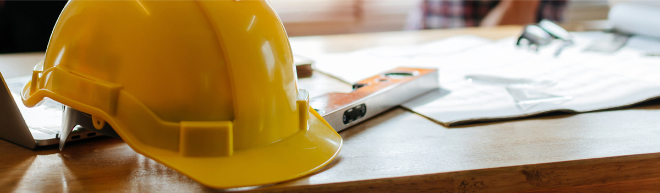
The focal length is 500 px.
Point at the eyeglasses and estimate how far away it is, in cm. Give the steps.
Position in the image: (544, 36)
Edges: (518, 37), (572, 37)
Apparent size = 572 - 518 = 54 px
Physical size: about 12.5 cm
Distance from the camera = focal length * physical size / apparent size = 500 * 12.5 / 54 = 115.7 cm
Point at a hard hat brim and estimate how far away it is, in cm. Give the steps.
Position in the image: (235, 165)
Edges: (24, 101), (325, 165)
Apparent size = sqrt((325 - 24)^2 + (165 - 101)^2) = 308 px
Physical size: about 27.0 cm
Distance from the camera = focal length * physical size / apparent size = 500 * 27.0 / 308 = 43.8 cm
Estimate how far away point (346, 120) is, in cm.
57.8
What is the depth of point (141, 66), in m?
0.427
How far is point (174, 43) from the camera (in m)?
0.425
